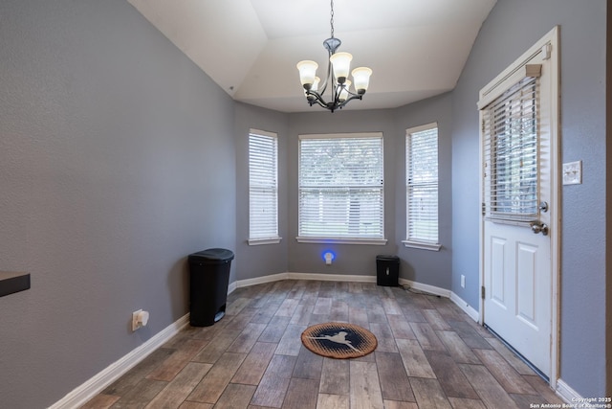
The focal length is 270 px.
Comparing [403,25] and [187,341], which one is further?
[403,25]

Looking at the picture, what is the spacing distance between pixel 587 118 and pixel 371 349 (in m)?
2.00

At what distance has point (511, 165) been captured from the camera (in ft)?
6.97

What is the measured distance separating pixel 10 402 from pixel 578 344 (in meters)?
2.87

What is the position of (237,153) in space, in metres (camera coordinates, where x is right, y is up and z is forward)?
(-0.93, 0.69, 3.65)

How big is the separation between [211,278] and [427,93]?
324 centimetres

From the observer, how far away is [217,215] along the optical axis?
317cm

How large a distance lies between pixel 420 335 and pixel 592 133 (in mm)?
1851

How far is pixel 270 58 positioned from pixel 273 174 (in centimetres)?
151

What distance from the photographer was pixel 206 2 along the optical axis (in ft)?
7.48

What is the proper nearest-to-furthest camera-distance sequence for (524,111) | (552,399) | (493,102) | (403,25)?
(552,399) < (524,111) < (493,102) < (403,25)

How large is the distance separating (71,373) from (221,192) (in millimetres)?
2096

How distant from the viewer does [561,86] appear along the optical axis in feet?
5.35

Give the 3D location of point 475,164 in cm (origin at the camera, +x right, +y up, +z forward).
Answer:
(169, 40, 268)

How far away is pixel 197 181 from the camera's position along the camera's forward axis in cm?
276

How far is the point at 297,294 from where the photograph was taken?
3404 mm

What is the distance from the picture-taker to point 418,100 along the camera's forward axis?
140 inches

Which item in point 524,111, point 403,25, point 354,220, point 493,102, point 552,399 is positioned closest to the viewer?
point 552,399

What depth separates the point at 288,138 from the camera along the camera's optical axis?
160 inches

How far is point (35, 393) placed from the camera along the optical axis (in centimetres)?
132

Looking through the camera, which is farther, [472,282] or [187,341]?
[472,282]

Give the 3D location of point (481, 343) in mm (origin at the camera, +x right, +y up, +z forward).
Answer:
(1443, -1140, 2215)
